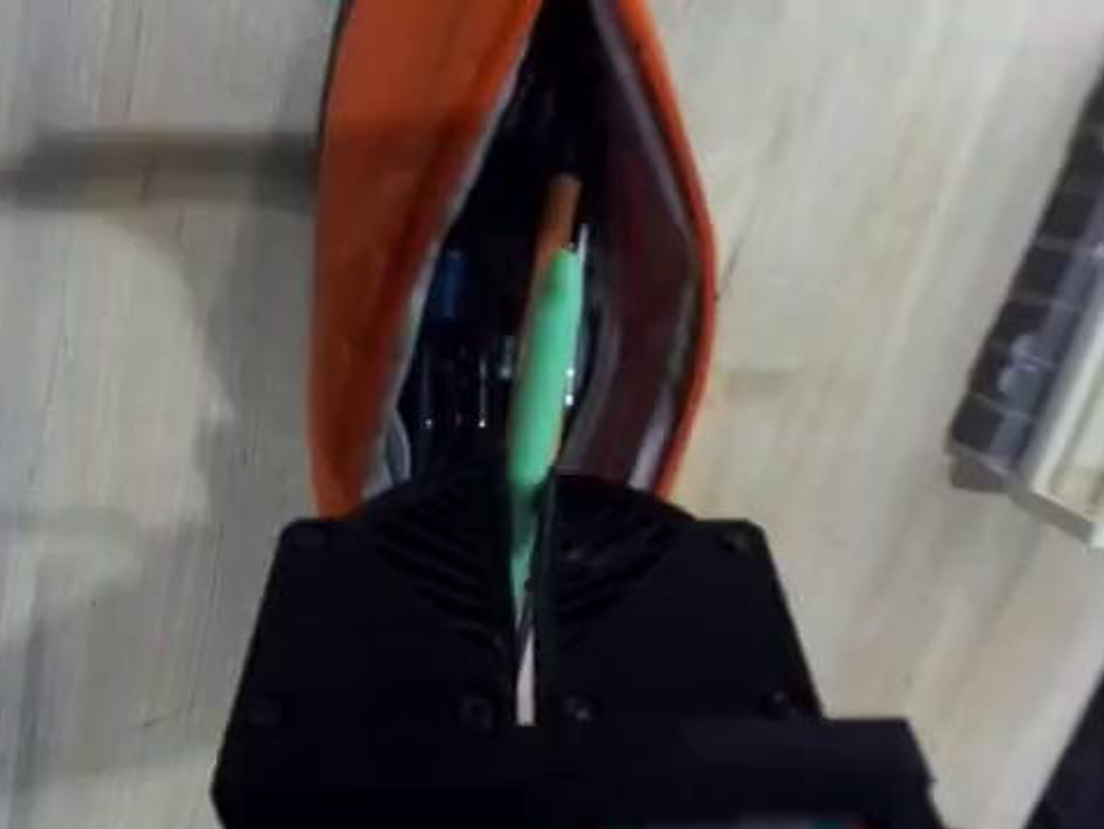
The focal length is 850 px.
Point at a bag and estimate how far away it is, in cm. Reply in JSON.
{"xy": [539, 138], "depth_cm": 24.8}
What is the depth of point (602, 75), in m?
0.218
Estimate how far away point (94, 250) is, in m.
0.272
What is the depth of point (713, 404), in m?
0.353
